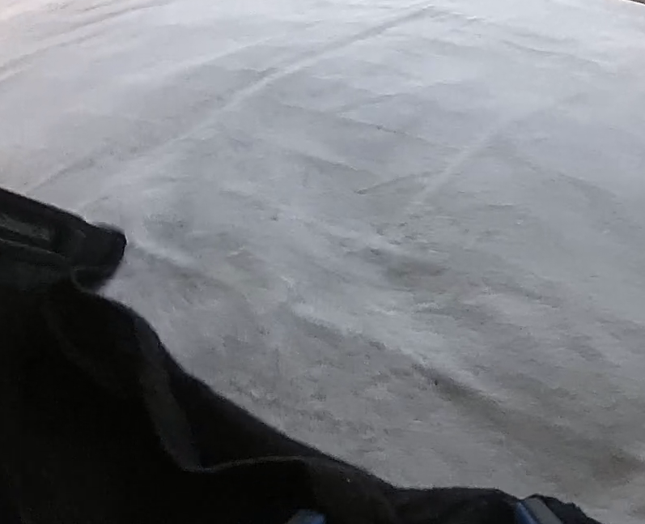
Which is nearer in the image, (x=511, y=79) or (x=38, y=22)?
(x=511, y=79)

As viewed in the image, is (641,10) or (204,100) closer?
(204,100)

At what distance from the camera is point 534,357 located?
206 mm

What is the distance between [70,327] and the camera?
186 millimetres

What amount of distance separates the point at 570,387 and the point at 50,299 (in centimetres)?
18.5

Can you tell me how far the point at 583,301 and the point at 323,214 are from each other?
125 millimetres

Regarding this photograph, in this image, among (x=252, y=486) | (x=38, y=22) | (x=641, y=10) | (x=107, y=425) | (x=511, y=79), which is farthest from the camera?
(x=641, y=10)

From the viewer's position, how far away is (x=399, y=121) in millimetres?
378

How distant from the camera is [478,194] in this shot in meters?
0.30

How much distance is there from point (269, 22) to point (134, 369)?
20.63 inches

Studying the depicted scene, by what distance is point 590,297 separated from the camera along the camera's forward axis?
0.23 metres

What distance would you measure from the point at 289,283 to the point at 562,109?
284 mm

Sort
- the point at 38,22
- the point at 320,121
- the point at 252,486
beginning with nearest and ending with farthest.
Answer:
the point at 252,486 < the point at 320,121 < the point at 38,22

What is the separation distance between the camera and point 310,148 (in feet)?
1.13

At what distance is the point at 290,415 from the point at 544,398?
8.5cm

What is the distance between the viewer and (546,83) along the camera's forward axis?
0.46 m

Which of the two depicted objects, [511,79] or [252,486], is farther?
[511,79]

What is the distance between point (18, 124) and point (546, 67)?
1.454 feet

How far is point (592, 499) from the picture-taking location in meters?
0.16

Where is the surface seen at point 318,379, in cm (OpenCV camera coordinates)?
(-0.2, 3.9, 20.0)

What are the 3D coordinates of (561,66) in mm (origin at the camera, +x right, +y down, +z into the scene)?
(211, -189, 509)

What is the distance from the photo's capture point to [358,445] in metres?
0.18

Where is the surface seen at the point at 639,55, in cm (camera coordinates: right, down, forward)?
(34.5, -25.1, 59.1)
